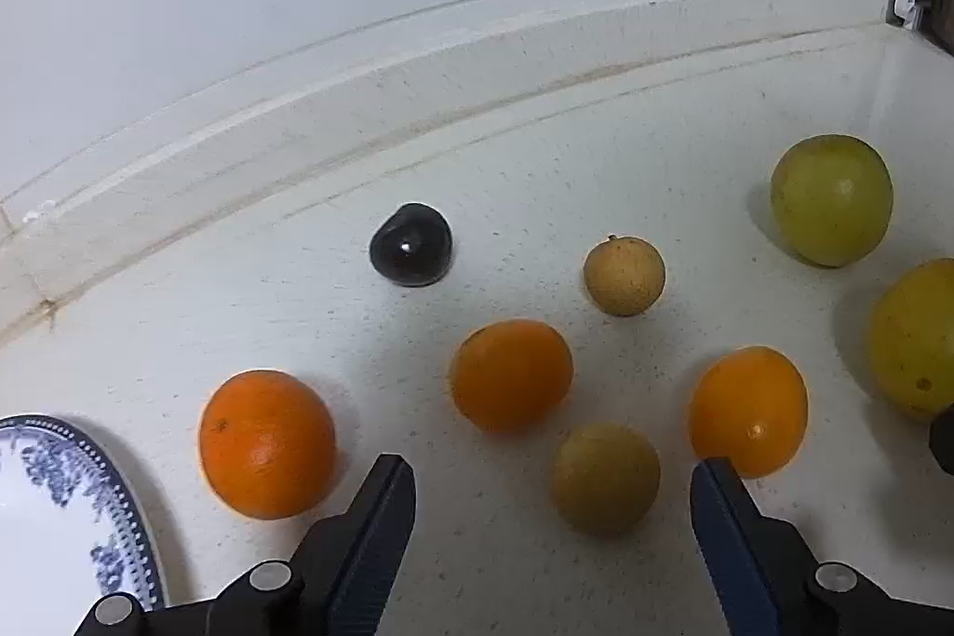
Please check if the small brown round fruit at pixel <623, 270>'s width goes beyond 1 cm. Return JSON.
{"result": true}

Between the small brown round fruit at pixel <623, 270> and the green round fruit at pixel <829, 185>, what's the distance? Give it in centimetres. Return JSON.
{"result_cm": 8.0}

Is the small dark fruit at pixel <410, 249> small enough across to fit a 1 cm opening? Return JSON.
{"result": false}

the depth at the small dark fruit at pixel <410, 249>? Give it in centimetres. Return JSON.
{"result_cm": 19.1}

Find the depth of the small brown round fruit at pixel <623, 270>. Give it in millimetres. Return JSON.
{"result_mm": 176}

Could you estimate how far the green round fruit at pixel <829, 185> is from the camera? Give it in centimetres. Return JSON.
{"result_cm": 17.6}

